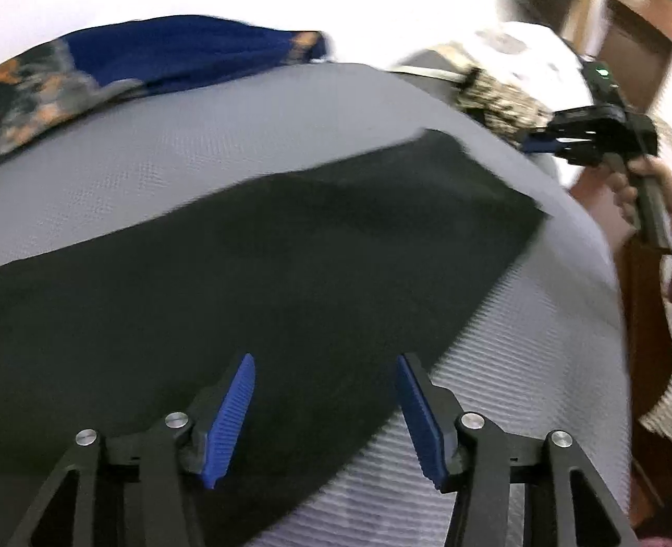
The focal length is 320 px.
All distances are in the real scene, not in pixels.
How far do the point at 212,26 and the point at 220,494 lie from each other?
529 millimetres

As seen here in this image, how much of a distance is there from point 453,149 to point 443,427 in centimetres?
39.6

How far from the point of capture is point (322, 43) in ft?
1.616

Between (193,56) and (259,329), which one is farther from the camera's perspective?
(193,56)

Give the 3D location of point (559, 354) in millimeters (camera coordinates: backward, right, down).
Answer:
(-215, 188, 67)

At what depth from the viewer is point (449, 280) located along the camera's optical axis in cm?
23.3

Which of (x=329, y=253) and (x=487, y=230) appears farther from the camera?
(x=487, y=230)

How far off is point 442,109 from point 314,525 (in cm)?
59.5

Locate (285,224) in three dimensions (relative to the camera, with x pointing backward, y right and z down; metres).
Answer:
(-0.232, -0.037, -0.036)

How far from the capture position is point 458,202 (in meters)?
0.302

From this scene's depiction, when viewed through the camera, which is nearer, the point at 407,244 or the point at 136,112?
the point at 407,244

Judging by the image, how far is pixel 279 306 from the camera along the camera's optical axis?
189mm

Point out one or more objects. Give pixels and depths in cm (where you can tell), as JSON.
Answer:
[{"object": "black fabric pants", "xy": [268, 275], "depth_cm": 20.1}, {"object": "grey mesh-textured mattress", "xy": [503, 417]}]

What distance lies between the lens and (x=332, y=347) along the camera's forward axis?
7.08 inches

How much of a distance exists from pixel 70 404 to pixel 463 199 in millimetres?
366

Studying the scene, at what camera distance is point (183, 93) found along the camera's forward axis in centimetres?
35.2

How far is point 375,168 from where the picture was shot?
0.308 metres

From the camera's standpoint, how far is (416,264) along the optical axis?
9.26 inches
